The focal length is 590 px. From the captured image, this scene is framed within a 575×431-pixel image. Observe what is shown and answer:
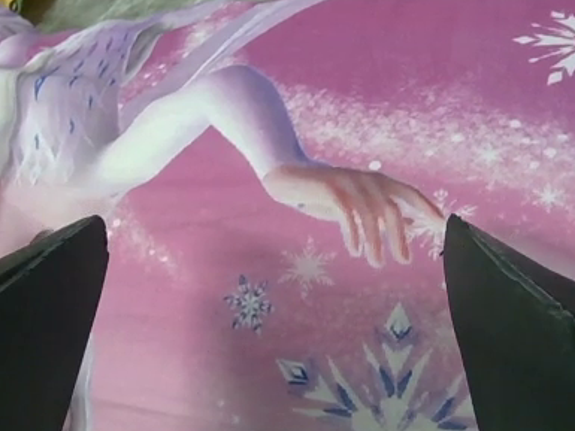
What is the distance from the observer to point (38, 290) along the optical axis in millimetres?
113

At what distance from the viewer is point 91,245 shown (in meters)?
0.142

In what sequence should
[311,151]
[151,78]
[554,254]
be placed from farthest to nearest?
[151,78]
[311,151]
[554,254]

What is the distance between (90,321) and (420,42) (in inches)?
5.58

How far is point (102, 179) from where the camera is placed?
0.691 ft

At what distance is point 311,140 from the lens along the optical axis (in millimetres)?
197

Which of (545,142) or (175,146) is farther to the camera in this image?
(175,146)

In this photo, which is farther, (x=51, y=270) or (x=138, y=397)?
(x=138, y=397)

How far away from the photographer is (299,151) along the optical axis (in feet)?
0.642

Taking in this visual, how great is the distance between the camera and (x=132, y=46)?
0.245 meters

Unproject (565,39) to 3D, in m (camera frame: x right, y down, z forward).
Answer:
(0.093, -0.059, 0.189)

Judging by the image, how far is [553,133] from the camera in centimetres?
17.7

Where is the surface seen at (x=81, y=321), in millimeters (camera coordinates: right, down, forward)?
(-47, 24, 136)

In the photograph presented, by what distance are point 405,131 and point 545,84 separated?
47 millimetres

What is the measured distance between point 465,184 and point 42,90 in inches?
6.81

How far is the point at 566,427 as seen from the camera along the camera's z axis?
0.085 m

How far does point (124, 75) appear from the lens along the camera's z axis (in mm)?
234

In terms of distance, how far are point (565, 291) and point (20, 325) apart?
0.309ft

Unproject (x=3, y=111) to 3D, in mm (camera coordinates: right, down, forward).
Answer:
(-120, -44, 245)

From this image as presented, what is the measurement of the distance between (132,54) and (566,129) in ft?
0.556

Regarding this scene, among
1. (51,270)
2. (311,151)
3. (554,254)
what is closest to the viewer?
(51,270)

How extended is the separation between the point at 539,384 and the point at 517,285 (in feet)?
0.054
